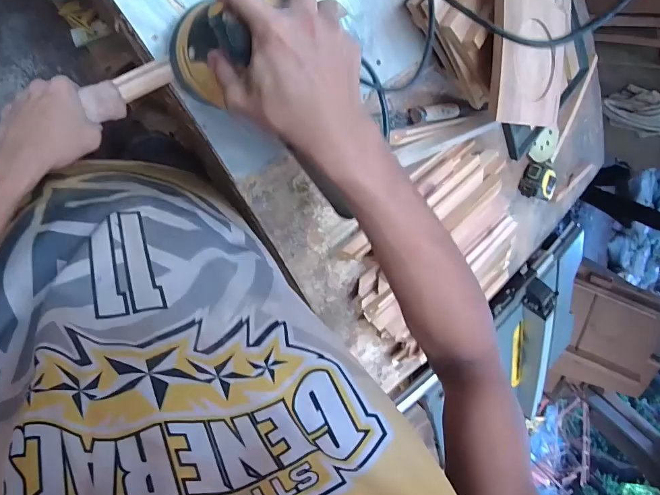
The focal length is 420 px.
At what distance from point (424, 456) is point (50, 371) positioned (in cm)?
23.5

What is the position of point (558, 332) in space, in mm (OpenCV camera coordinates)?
(788, 261, 1231)

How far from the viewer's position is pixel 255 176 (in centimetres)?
47.5

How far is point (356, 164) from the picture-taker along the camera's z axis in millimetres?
281

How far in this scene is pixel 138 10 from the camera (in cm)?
32.9

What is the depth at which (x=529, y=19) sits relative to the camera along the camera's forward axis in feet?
1.42

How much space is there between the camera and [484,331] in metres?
0.33

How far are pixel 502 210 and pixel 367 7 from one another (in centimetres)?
38.2

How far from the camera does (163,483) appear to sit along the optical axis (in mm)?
167

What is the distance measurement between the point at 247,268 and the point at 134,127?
83.4 centimetres

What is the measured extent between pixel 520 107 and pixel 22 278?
1.988 feet

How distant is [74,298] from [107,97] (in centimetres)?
19.1

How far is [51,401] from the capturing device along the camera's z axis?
179mm

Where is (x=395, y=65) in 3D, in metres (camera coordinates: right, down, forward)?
(0.097, -0.240, 0.514)

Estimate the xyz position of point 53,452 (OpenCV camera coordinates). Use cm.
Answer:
(-13.3, 10.3, 15.5)

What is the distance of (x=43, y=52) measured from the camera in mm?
852

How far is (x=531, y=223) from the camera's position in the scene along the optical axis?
875 mm
